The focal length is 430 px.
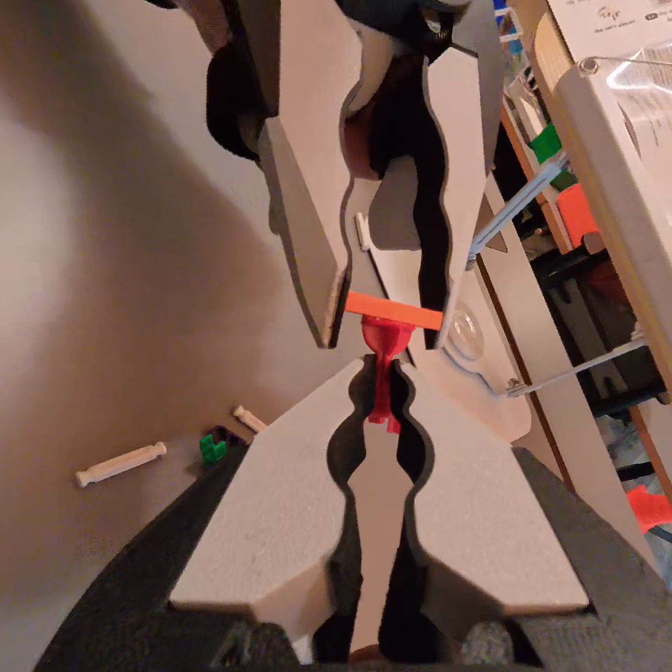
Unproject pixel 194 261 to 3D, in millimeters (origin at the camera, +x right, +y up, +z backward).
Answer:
(-74, 36, -251)

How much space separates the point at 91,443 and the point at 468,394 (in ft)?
0.935

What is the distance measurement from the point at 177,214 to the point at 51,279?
0.261 feet

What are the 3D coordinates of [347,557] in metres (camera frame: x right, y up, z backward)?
(0.002, -0.038, -0.067)

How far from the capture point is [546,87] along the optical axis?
30.6 cm

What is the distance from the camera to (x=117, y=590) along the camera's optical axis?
0.207 ft

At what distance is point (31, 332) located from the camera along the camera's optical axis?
18.5cm

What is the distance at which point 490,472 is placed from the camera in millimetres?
81

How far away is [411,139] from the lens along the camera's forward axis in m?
0.168

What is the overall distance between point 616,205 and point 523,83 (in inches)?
86.72

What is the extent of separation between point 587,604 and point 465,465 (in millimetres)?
33

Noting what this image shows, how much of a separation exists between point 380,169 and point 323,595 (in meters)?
0.169

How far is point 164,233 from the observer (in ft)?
0.813

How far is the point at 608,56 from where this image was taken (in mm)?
303

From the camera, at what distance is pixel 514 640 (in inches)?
2.03

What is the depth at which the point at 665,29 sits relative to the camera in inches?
12.04

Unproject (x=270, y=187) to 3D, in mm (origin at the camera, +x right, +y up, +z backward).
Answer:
(-18, 42, -143)
